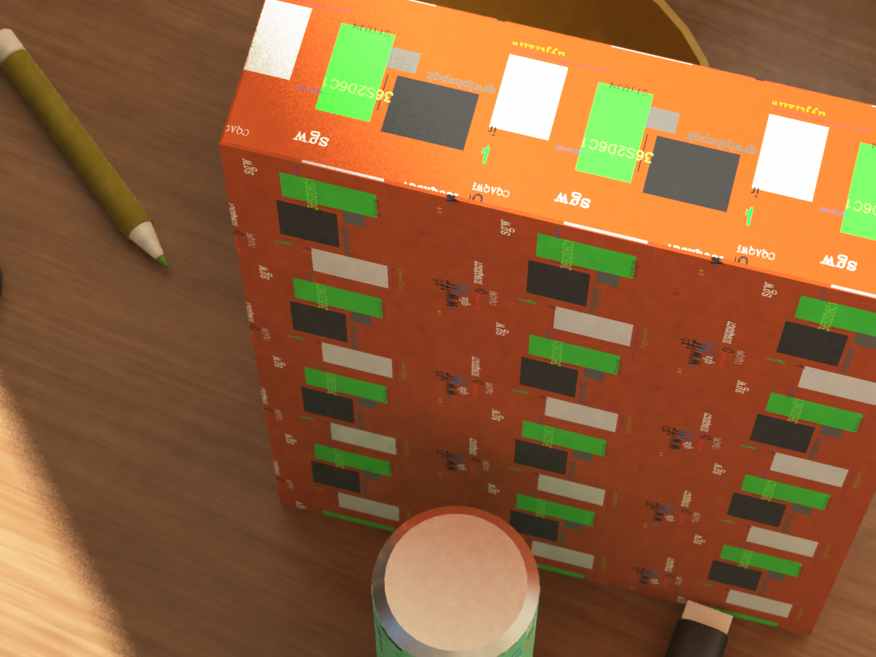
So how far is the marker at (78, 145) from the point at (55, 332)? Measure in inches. Close to 2.9 in.
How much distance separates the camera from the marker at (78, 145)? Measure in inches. Roughly 41.5 in.
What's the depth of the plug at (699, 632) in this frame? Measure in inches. Somewhere near 38.5 in.
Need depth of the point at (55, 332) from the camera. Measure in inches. 40.8 in from the camera.
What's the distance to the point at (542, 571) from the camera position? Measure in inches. Approximately 39.4 in.
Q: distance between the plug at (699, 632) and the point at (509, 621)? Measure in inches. About 5.7 in, straight-line.
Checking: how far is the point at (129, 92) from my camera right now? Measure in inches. Around 42.4 in.
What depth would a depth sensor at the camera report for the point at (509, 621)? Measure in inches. I'd estimate 33.7 in.
